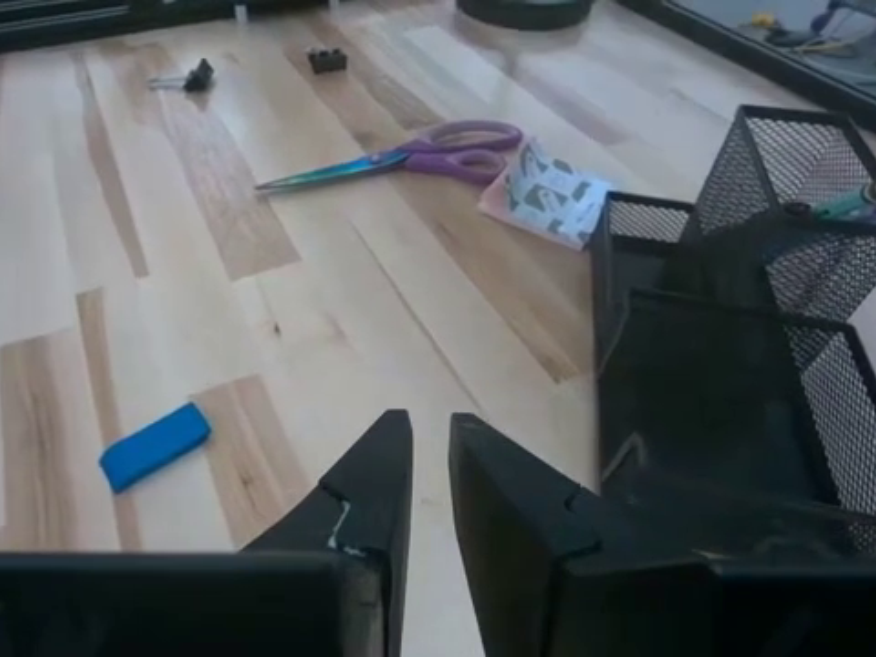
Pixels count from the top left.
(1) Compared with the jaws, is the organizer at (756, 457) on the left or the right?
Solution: Right for the organizer at (756, 457).
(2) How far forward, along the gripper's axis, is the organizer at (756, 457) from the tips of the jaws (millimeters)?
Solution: Looks like 147mm.
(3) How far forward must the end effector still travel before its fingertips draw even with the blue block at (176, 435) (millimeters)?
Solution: 149mm more.
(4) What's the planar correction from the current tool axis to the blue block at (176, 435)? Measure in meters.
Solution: You'd move 0.105m to the left and 0.088m down.
